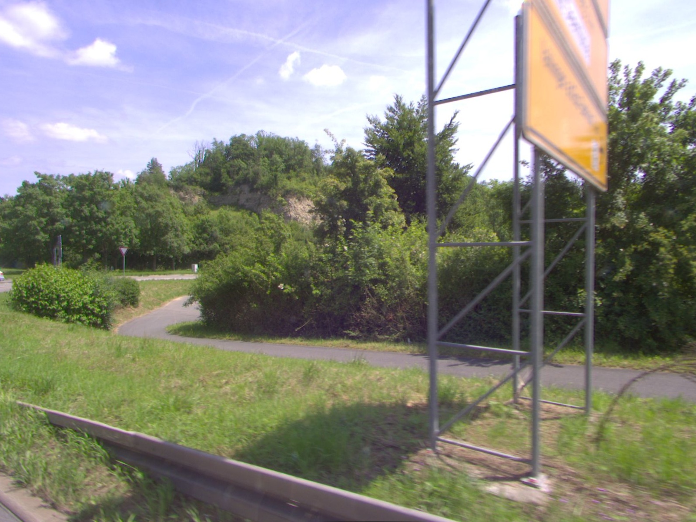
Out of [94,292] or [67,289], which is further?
[94,292]

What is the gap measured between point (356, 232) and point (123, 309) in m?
20.8

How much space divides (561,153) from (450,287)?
9262mm

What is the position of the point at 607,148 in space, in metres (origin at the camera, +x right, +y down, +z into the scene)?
(2.80, -1.17, 4.49)

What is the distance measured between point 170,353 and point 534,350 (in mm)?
8024

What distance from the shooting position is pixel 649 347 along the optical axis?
8739mm

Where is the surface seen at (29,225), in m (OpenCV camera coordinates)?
(-38.85, -4.13, 54.42)

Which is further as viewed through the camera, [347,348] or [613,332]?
[347,348]

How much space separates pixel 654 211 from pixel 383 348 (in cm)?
715

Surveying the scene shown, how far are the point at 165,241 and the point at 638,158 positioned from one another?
62030 mm

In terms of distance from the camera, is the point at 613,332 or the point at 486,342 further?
the point at 486,342

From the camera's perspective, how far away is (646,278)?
8.74 metres

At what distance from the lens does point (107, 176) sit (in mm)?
58696

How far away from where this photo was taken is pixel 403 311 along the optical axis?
1279 centimetres

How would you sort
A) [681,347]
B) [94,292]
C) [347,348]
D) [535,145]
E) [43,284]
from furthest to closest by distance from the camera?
[94,292]
[43,284]
[347,348]
[681,347]
[535,145]

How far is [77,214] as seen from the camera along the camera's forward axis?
184 feet

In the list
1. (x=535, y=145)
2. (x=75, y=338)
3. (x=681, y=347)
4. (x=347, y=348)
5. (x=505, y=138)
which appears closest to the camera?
(x=535, y=145)

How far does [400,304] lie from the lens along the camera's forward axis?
1299 cm

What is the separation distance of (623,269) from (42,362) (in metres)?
10.9

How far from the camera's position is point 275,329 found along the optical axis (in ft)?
54.8

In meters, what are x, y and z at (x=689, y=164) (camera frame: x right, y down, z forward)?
(7.51, -2.03, 9.03)

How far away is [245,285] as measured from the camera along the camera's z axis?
18127mm

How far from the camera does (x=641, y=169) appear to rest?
354 inches
